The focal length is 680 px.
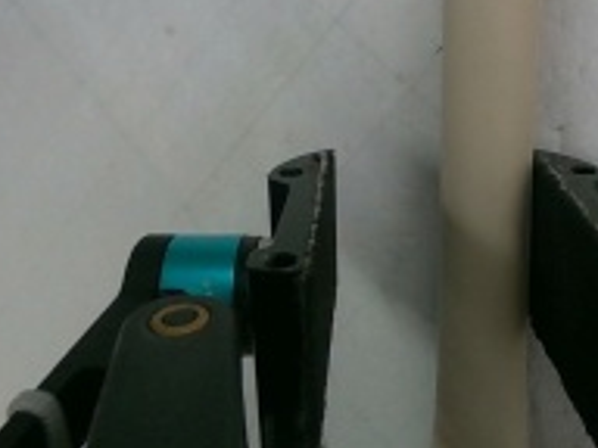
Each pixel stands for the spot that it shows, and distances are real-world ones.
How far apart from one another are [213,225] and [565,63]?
71 millimetres

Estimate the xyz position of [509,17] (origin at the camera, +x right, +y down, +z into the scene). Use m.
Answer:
(0.030, -0.030, 0.093)

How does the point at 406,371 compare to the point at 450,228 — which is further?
the point at 406,371

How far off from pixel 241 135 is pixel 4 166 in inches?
2.55

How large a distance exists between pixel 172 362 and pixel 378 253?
5.9cm

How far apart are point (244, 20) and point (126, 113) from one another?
33 mm

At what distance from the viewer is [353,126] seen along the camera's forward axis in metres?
0.12

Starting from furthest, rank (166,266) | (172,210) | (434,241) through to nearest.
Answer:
(172,210) → (434,241) → (166,266)

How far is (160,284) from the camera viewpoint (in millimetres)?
82

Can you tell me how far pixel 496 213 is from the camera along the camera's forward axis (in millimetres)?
86

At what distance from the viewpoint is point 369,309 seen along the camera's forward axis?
0.12m

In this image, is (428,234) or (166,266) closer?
(166,266)

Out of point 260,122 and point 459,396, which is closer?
point 459,396

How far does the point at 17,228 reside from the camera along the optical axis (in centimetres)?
16.0

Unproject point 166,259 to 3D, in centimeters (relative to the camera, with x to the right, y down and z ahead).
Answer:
(-1.6, 0.4, 8.5)

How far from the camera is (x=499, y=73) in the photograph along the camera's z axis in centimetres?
8.8

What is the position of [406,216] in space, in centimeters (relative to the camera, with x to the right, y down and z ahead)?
(1.9, -0.1, 11.5)

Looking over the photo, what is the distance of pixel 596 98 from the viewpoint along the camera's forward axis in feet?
0.33

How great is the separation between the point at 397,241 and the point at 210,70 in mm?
52

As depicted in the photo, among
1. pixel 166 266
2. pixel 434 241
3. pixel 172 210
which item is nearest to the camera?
pixel 166 266

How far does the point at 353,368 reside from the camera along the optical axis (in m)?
0.12

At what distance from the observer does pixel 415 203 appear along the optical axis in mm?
114

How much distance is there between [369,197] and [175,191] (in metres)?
0.04
